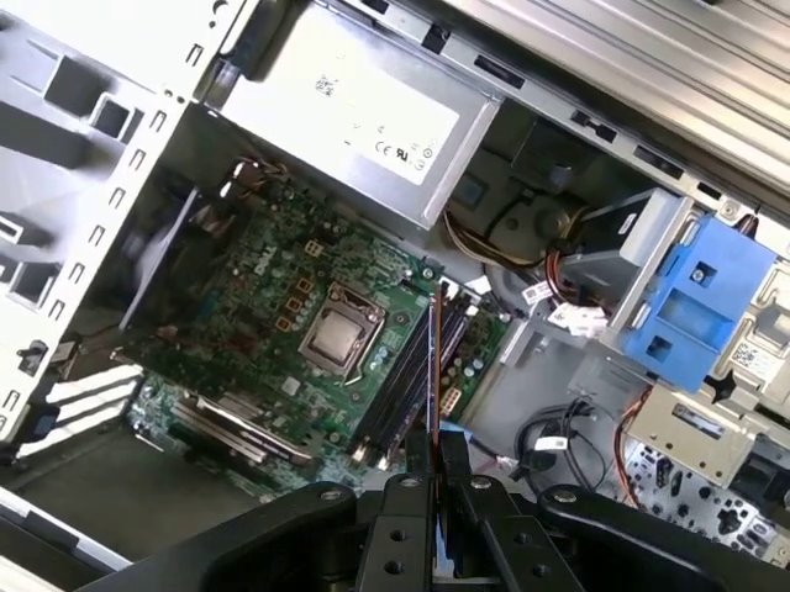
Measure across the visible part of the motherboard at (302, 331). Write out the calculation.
Physical size ≈ 24.3 cm
Edge pixels: (217, 472), (366, 226)
Size in the image = sqrt((366 - 217)^2 + (472 - 226)^2) = 288 px
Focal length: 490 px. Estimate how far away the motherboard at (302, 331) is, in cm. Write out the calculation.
Distance = focal length * physical size / size in the image = 490 * 24.3 / 288 = 41.3 cm
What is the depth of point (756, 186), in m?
0.24
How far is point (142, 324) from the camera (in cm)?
28.7
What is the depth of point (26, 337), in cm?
25.1
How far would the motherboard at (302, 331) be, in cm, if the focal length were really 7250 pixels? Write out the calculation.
Distance = focal length * physical size / size in the image = 7250 * 24.3 / 288 = 611.7 cm
